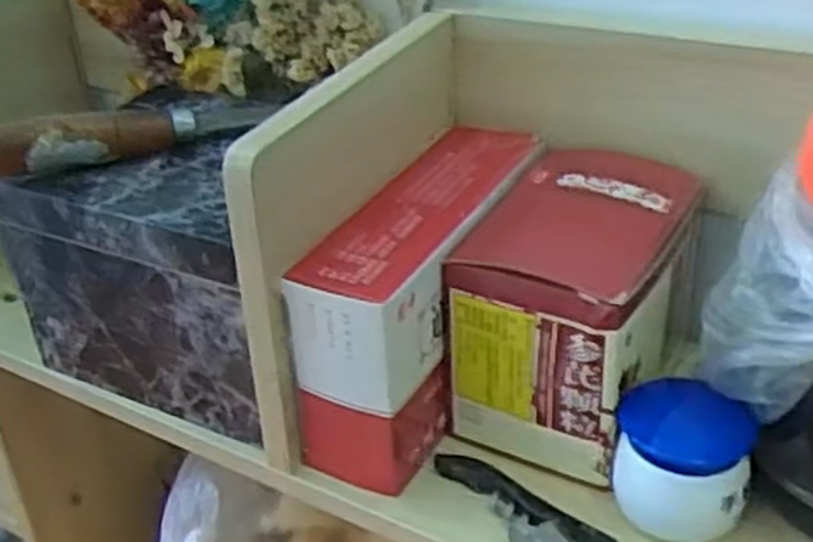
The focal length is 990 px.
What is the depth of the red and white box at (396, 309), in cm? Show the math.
Endpoints: (460, 126), (338, 480)
Actual size ~ 16.4 cm
Size in the image = sqrt((460 - 338)**2 + (480 - 126)**2) = 374 px
Distance from the camera = focal length * actual size / size in the image = 990 * 16.4 / 374 = 43.4 cm
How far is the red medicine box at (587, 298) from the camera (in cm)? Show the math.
Endpoints: (596, 149), (519, 461)
Actual size ~ 13.3 cm
Size in the image = sqrt((596 - 519)**2 + (461 - 149)**2) = 321 px
Distance from the camera = focal length * actual size / size in the image = 990 * 13.3 / 321 = 41.0 cm
